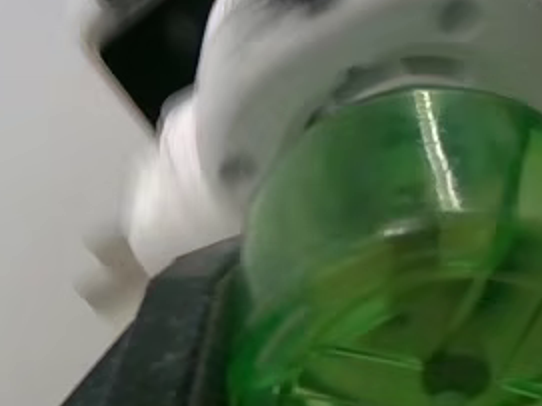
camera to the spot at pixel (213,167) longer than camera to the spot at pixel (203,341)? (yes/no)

Yes.

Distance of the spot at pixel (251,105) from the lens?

109 millimeters.

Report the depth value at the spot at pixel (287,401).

77 millimeters.

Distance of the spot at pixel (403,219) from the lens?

68 millimeters.

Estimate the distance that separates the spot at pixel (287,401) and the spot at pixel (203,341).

10 millimeters.

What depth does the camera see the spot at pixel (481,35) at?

103 millimeters.

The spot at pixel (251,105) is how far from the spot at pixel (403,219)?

46 millimeters.

